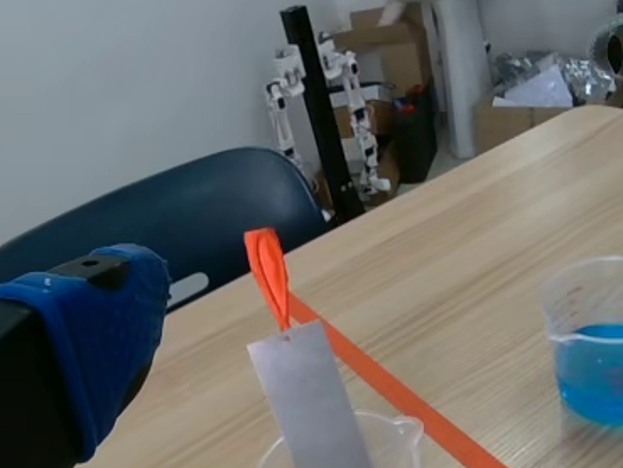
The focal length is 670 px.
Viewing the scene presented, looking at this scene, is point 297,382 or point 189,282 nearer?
point 297,382

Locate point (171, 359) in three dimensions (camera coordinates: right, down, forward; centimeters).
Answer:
(-13.1, 11.8, 62.5)

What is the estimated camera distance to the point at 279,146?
202.9 cm

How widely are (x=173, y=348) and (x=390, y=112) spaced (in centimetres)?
186.6

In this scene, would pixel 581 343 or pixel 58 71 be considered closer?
pixel 581 343

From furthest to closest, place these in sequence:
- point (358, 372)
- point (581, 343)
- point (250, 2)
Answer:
point (250, 2) > point (358, 372) > point (581, 343)

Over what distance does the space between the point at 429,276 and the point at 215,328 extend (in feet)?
0.71

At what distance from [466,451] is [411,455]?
113 mm

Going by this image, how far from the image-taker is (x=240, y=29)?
187.9 centimetres

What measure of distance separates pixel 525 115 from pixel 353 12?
79.3cm

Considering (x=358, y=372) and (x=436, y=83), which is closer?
(x=358, y=372)

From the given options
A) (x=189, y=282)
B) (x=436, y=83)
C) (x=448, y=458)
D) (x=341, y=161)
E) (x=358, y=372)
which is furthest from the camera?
(x=436, y=83)

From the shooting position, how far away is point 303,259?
0.73 meters

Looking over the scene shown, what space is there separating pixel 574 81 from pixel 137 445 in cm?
211.8

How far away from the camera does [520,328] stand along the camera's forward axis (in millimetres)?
539

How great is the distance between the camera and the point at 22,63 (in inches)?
50.15

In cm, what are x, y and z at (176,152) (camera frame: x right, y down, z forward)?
(-32.1, -19.2, 164.0)

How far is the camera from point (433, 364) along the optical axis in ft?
1.73

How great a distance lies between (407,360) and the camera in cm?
53.8

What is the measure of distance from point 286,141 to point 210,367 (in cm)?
146.0

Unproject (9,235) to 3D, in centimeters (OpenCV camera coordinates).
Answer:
(-54.1, 0.5, 123.1)

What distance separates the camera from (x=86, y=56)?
1407mm

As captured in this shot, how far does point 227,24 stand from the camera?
1.82m
